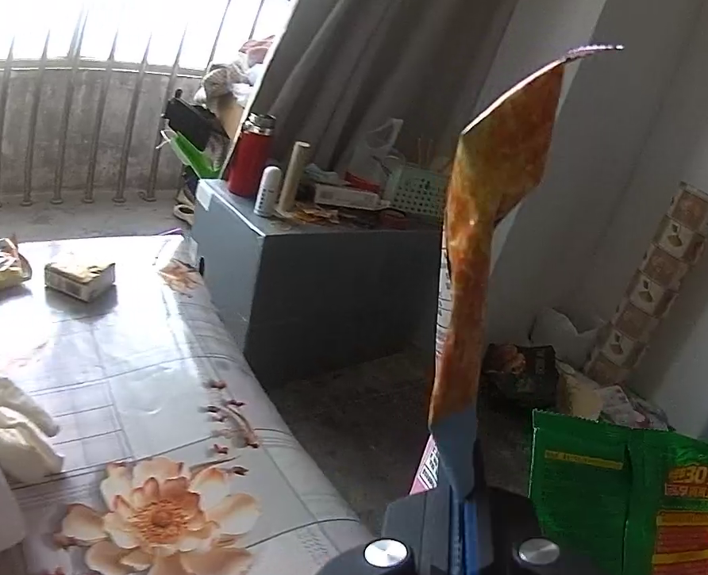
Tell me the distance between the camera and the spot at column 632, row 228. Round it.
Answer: 5 ft
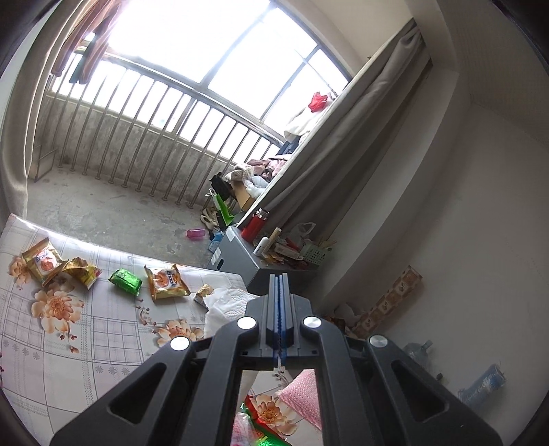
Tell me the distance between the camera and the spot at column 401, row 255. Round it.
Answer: 5 ft
